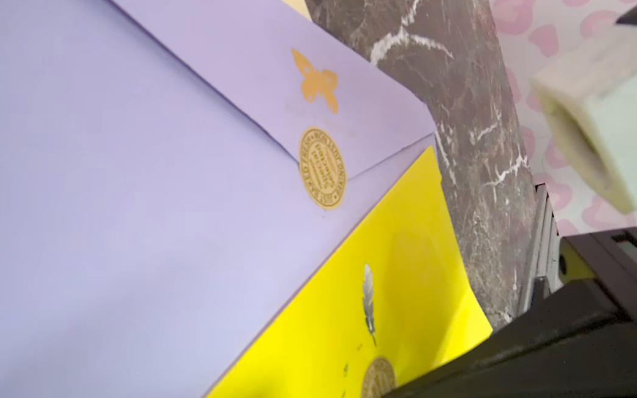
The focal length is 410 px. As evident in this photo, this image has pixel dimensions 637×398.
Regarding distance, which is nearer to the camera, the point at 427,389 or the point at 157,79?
the point at 157,79

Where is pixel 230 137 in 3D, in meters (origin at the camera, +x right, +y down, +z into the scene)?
(-0.021, -0.014, 0.101)

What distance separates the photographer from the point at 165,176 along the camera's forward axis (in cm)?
8.5

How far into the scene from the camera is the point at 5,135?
66 mm

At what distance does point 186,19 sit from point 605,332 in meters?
0.129

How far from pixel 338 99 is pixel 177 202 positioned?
0.081 m

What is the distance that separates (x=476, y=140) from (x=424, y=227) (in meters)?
0.171

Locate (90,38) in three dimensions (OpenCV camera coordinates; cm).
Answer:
(-4.2, -2.8, 8.0)

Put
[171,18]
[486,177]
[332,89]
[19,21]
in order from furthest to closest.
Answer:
[486,177] → [332,89] → [171,18] → [19,21]

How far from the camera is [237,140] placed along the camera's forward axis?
0.336 feet

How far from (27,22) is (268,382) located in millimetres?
79

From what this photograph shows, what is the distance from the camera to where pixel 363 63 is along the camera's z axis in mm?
177

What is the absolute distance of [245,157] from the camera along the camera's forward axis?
0.103 m

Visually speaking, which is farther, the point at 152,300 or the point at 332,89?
the point at 332,89

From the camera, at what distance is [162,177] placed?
85 mm

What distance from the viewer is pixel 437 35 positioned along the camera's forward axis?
28.7cm

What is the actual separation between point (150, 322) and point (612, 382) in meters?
0.107

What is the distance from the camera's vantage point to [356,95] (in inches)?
6.40

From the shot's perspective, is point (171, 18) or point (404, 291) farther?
point (404, 291)

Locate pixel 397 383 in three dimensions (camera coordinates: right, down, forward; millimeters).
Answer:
(28, 62, 142)

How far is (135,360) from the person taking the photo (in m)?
0.073

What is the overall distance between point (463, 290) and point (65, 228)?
0.629 feet

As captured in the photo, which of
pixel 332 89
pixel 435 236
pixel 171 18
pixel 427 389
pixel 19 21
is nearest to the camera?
pixel 19 21
